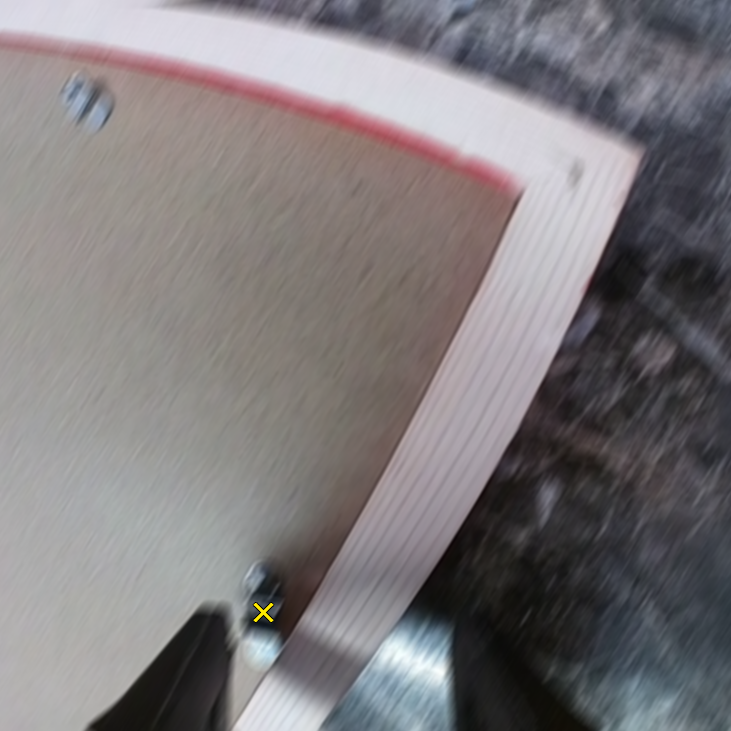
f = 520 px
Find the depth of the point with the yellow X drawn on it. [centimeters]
10.1 centimeters

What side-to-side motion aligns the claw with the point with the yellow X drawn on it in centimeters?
1.6 centimeters left

